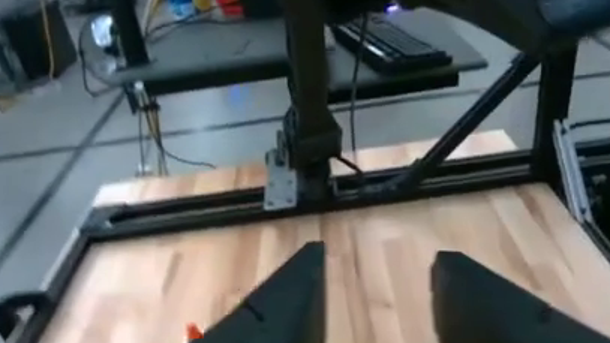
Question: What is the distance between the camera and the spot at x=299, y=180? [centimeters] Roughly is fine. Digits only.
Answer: 77

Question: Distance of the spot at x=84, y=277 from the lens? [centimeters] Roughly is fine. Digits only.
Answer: 72

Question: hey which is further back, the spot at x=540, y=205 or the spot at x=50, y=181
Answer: spot at x=50, y=181

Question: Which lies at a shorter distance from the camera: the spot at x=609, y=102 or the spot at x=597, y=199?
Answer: spot at x=597, y=199

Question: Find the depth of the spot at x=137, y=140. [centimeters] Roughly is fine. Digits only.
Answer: 308

